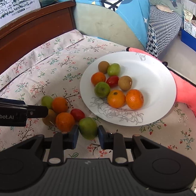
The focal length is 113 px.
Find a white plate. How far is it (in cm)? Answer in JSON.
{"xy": [155, 72], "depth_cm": 21.8}
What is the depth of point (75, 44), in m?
0.405
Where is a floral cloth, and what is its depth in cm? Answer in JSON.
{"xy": [53, 71], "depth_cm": 30.2}
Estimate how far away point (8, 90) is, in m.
0.297
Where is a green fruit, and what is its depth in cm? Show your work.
Position in the image: (88, 130)
Endpoints: (84, 118), (93, 139)
Size in the image = sqrt((93 - 84)^2 + (139 - 118)^2) = 23 px
Real size: about 2.9 cm
Distance from the camera = focal length * real size / size in the image = 113 * 2.9 / 23 = 14.2 cm
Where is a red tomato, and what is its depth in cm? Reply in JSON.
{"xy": [78, 114], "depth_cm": 18.8}
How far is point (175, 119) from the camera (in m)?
0.168
